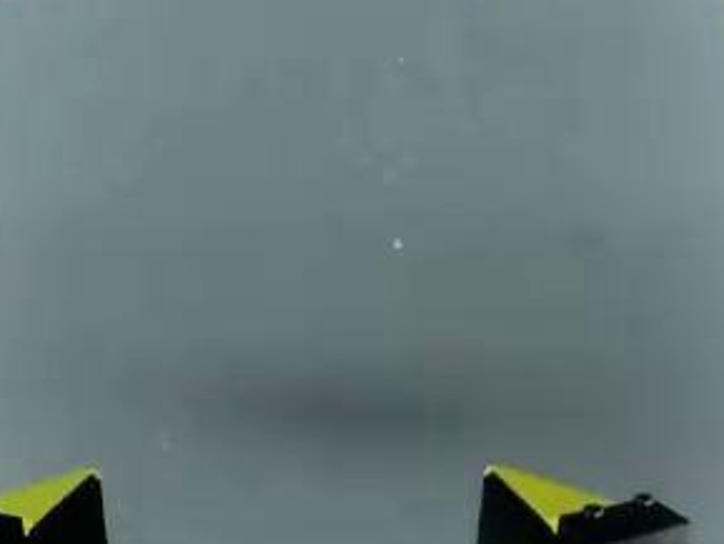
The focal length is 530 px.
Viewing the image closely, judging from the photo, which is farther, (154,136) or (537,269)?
(154,136)

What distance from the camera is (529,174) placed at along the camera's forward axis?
25.0cm

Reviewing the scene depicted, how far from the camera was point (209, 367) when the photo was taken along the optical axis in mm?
249

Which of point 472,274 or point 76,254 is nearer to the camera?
point 472,274

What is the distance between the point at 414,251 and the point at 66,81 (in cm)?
25.3

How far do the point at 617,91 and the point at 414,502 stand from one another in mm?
232

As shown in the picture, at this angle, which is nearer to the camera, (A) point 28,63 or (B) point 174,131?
(B) point 174,131

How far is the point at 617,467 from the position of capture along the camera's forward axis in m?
0.218

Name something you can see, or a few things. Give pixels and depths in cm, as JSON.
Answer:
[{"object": "table", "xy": [289, 209], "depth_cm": 26.0}]

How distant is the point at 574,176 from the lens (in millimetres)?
247

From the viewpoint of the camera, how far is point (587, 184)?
0.245m

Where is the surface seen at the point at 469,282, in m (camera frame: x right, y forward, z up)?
(0.050, 0.243, -0.005)

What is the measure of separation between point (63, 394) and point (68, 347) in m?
0.027

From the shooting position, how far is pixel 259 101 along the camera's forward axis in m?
0.275

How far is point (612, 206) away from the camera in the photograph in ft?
0.793

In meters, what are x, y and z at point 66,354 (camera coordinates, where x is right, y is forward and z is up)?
(-0.162, 0.259, -0.046)

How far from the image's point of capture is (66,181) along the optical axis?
0.281 metres

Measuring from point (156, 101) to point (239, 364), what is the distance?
6.36 inches
